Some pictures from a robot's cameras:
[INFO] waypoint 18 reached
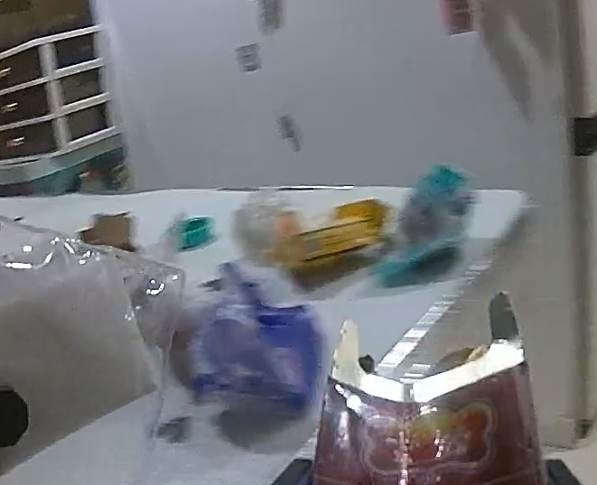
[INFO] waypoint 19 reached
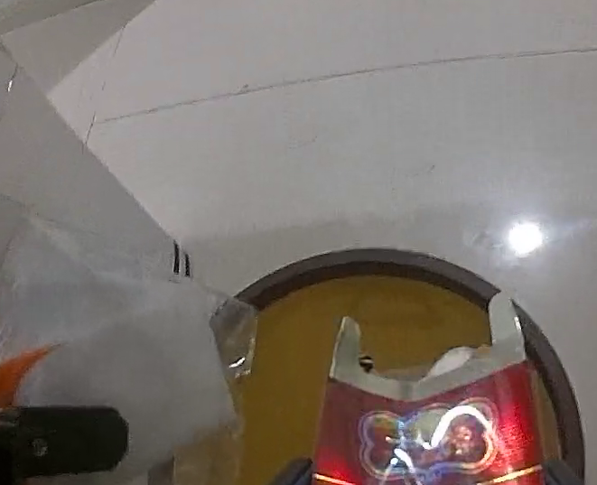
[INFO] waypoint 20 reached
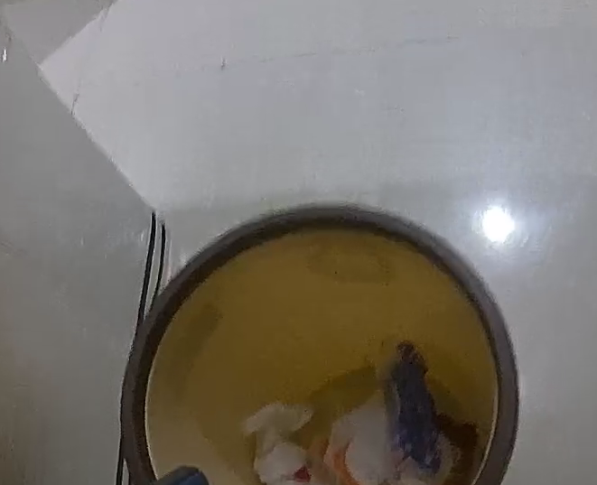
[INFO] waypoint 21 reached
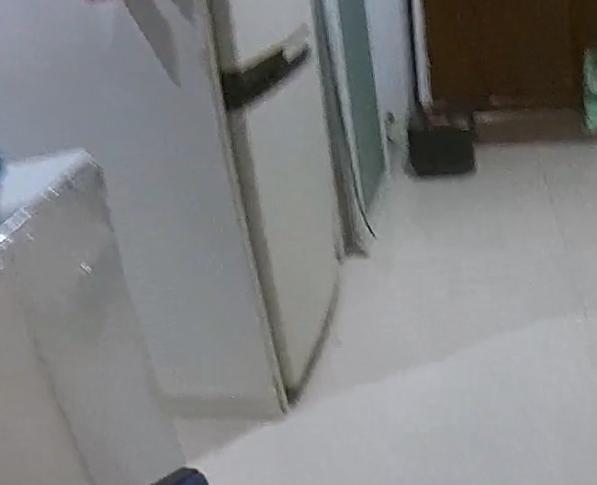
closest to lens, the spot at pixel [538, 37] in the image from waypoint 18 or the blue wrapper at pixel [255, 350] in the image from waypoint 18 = blue wrapper at pixel [255, 350] in the image from waypoint 18
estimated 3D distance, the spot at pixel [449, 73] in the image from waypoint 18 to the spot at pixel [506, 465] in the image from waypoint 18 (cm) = 115.2
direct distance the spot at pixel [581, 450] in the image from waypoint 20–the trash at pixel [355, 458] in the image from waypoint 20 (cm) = 21.2
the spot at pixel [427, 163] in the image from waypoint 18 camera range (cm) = 128.4
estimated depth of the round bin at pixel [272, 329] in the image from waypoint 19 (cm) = 44.1
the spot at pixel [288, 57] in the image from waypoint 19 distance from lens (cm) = 88.7
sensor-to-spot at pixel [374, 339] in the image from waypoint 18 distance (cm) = 42.5
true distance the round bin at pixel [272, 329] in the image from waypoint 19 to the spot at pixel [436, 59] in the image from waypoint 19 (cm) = 50.0
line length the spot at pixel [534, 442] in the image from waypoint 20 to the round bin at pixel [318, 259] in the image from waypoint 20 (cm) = 28.4
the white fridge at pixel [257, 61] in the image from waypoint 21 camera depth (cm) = 123.0
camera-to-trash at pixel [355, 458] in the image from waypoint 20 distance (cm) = 58.5
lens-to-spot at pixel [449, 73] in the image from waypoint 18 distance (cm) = 118.9
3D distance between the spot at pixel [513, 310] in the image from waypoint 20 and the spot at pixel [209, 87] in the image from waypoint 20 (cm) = 50.9
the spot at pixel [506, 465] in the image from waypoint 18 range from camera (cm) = 11.7
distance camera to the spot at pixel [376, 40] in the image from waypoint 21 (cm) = 269.1
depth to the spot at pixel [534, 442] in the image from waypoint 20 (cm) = 58.1
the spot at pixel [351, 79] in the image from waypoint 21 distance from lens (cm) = 192.9
